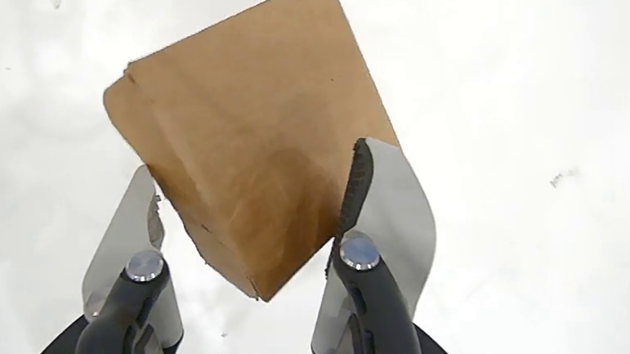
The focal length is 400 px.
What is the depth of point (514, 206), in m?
0.254
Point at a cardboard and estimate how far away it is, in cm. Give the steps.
Pixel: (246, 121)
Endpoints: (210, 27), (314, 252)
Size in pixels = sqrt((314 - 210)**2 + (252 - 27)**2) = 248 px
Real size ~ 7.5 cm
Depth = focal length * real size / size in pixels = 400 * 7.5 / 248 = 12.1 cm
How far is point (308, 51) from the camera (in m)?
0.125
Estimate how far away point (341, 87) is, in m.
0.131
